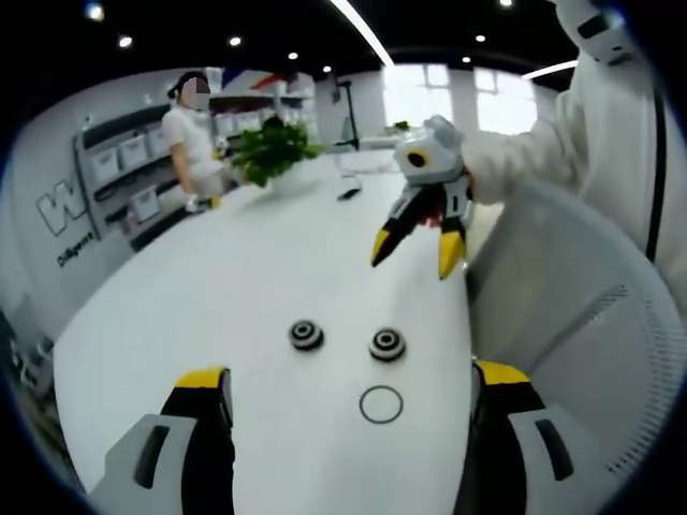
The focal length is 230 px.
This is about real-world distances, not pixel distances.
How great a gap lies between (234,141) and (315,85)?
3.31 metres

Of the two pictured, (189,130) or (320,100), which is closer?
(189,130)

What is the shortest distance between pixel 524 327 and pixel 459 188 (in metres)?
0.18

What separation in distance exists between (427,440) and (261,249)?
492 mm

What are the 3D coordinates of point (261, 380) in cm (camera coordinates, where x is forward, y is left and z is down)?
(23.4, 10.5, 14.1)

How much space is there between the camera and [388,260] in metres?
0.41

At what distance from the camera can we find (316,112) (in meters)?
4.41

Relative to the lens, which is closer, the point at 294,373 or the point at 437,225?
the point at 294,373

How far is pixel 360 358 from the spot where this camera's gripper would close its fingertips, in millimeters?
145

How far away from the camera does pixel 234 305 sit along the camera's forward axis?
1.160ft

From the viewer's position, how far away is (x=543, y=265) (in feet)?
0.63

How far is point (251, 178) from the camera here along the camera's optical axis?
2.559ft

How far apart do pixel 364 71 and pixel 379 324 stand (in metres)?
5.73

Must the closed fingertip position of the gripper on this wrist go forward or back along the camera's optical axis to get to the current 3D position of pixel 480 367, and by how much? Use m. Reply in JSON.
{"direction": "back", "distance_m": 0.026}

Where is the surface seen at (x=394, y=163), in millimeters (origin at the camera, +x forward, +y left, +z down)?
(1175, -258, -557)

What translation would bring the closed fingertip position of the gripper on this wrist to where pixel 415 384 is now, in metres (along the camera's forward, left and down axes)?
(0.096, -0.068, 0.071)

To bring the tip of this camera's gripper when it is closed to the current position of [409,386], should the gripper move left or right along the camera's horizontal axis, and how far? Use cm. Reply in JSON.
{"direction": "right", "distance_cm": 6.1}

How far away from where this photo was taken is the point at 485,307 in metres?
0.29

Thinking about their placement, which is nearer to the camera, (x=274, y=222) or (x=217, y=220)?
(x=274, y=222)

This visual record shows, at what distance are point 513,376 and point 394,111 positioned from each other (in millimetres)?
5432

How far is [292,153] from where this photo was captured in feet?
2.45

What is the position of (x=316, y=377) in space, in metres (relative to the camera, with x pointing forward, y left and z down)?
(0.234, 0.037, 0.130)

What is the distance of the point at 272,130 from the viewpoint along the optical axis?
0.72 metres

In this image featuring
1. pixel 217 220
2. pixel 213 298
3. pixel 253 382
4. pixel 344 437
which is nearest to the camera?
pixel 344 437

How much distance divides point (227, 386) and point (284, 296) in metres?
0.28

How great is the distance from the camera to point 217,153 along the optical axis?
115.1 centimetres

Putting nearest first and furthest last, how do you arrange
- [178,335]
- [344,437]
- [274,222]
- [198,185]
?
1. [344,437]
2. [178,335]
3. [274,222]
4. [198,185]
